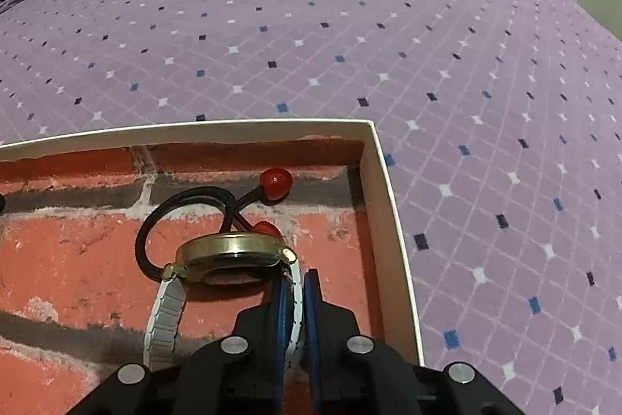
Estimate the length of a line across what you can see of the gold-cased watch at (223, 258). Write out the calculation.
Real size: about 4.3 cm
Edge pixels: (174, 261), (296, 255)
Size in pixels = sqrt((296 - 174)^2 + (261 - 255)^2) = 122 px
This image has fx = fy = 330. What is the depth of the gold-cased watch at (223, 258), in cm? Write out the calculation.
Depth = focal length * real size / size in pixels = 330 * 4.3 / 122 = 11.6 cm
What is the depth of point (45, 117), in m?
0.213
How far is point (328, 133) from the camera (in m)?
0.159
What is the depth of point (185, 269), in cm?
11.1
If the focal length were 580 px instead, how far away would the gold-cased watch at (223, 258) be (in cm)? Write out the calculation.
Depth = focal length * real size / size in pixels = 580 * 4.3 / 122 = 20.4 cm
